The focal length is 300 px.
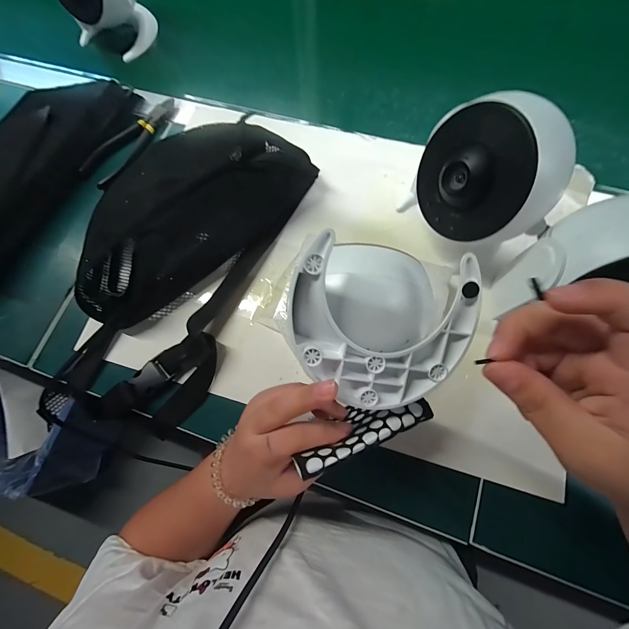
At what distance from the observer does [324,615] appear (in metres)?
0.19

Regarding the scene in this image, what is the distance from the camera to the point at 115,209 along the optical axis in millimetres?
316

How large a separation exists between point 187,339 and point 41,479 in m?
0.83

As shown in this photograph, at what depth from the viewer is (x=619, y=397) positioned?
0.410 ft

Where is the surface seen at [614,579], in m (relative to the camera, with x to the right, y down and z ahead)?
(0.229, 0.203, 0.227)

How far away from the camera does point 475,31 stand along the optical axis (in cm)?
75.3

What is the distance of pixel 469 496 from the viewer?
0.27 meters

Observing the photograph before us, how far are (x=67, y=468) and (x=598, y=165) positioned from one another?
1.28 metres

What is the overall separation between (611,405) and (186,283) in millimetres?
341

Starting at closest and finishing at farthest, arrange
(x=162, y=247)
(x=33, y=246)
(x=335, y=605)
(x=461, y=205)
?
(x=335, y=605) < (x=461, y=205) < (x=162, y=247) < (x=33, y=246)

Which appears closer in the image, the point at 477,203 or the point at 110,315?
the point at 477,203

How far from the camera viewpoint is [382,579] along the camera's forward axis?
0.713 feet

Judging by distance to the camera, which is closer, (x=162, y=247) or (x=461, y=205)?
(x=461, y=205)

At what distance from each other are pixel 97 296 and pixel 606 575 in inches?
20.54

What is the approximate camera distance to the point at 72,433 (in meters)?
0.80

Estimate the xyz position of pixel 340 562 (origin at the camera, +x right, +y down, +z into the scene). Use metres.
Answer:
(0.021, 0.192, 0.230)

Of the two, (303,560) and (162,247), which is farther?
(162,247)

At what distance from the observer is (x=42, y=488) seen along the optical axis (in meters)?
0.78

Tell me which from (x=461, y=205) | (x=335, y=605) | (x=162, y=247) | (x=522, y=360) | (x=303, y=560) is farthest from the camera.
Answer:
(x=162, y=247)

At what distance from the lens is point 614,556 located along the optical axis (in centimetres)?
23.1

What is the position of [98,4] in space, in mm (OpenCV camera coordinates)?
(-281, -403, 386)

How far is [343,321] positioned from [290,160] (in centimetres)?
21.2

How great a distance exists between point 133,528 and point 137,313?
0.692 feet
